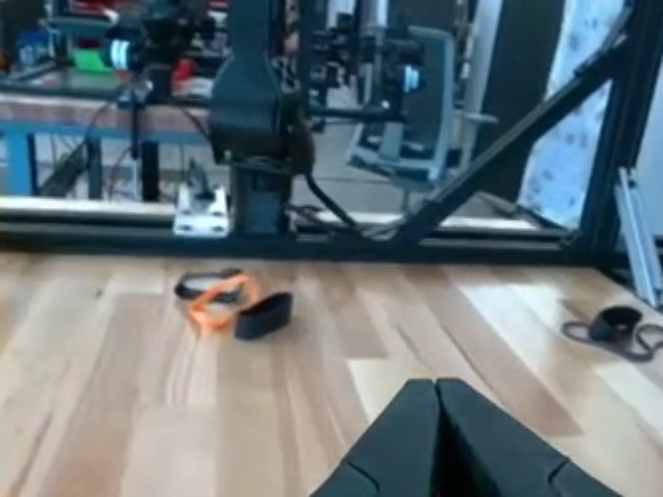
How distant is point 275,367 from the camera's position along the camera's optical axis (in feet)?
1.422

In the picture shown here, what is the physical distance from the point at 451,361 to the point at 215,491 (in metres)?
0.209

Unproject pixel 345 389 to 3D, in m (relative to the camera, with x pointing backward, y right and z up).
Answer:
(-0.411, 0.010, -0.091)

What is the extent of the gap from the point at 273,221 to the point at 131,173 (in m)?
2.418

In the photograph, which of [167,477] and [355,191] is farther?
[355,191]

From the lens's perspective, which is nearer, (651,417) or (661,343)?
(651,417)

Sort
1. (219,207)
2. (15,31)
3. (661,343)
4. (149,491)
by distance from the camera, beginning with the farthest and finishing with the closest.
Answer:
(15,31) → (219,207) → (661,343) → (149,491)

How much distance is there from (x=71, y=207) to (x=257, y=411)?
40.0 centimetres

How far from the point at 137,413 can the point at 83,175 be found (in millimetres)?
2533

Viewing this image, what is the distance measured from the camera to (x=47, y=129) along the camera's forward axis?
159.2 cm

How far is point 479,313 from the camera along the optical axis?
0.549 meters

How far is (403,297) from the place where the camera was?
0.570 m

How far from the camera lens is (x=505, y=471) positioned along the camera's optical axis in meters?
0.069

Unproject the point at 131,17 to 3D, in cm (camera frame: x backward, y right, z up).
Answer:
(-155.5, -45.2, 52.3)

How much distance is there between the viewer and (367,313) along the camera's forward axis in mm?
531

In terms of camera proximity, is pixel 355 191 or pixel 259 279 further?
pixel 355 191

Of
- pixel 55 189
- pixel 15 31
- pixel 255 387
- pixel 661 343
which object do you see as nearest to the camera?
pixel 255 387

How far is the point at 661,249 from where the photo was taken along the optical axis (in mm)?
713

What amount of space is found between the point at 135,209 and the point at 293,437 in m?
0.414

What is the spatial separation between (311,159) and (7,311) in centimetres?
28.6

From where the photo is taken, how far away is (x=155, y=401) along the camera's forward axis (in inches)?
15.10

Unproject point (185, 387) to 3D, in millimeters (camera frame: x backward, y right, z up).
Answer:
(-401, -89, -86)

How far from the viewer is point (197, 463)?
12.99 inches
